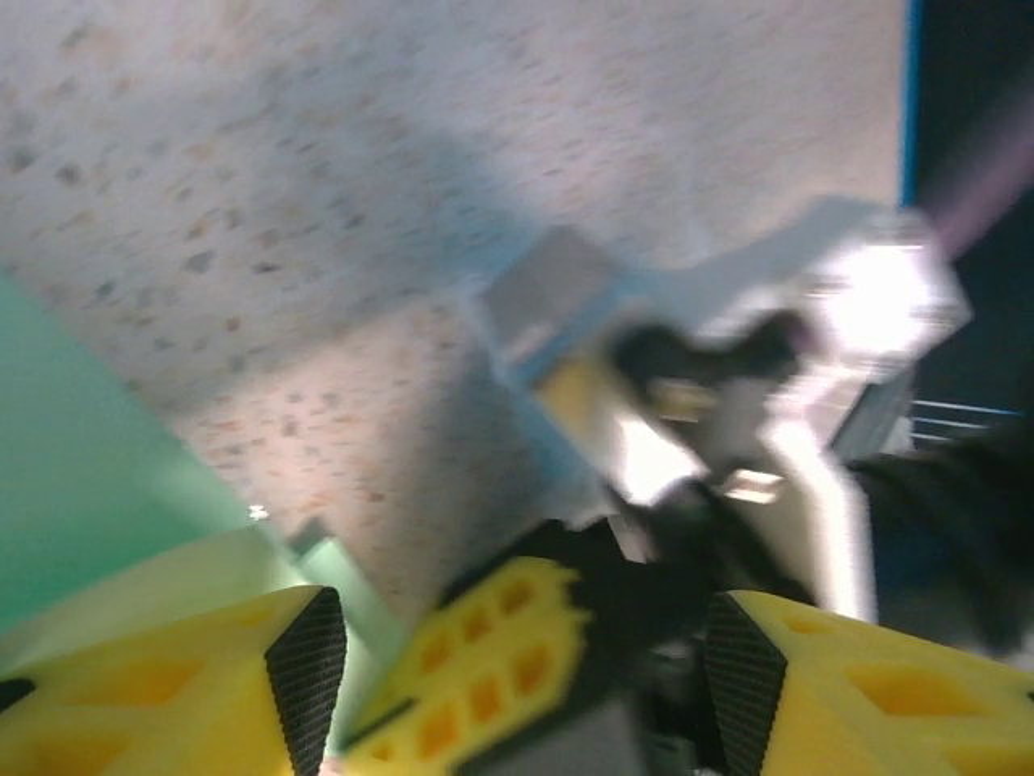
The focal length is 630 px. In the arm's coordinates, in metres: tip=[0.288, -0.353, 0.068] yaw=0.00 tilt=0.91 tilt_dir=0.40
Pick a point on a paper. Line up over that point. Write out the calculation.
Paper: at (79, 468)
Spot straight below the gripper: (316, 524)
Gap right in the image: about -0.040 m
Gap up in the image: about 0.022 m
Image right, in the arm's axes = (cos(yaw), sin(yaw)) = (cos(0.00), sin(0.00)) = (1.000, 0.000)
Image up, in the arm's axes = (-sin(yaw), cos(yaw)) = (0.000, 1.000)
Move = gap right * image right + gap up * image up = -0.040 * (1.000, 0.000) + 0.022 * (0.000, 1.000) = (-0.040, 0.022) m
New position = tip + move = (0.288, -0.353) + (-0.040, 0.022) = (0.248, -0.331) m
Distance to move = sqrt((-0.040)^2 + 0.022^2) = 0.046 m
Lined up to begin with (within 0.02 m)? 0.046 >= 0.02, so no
